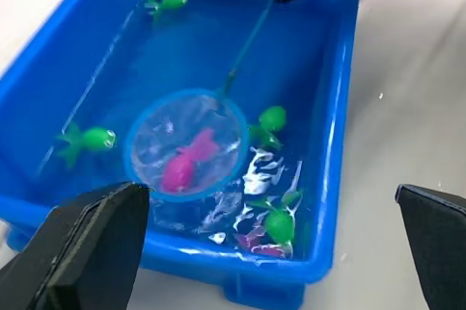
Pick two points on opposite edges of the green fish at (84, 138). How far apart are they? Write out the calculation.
Actual span: about 3.1 cm
Edges: (59, 151), (105, 129)
Span in pixels = sqrt((105 - 59)^2 + (151 - 129)^2) = 51 px
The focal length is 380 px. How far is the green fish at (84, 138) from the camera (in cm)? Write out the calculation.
Distance = focal length * actual span / span in pixels = 380 * 3.1 / 51 = 23.1 cm
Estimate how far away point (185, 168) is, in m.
0.213
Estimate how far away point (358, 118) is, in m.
0.298
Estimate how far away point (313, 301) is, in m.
0.220
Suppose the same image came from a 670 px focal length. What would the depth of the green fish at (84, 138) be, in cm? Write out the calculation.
Distance = focal length * actual span / span in pixels = 670 * 3.1 / 51 = 40.7 cm
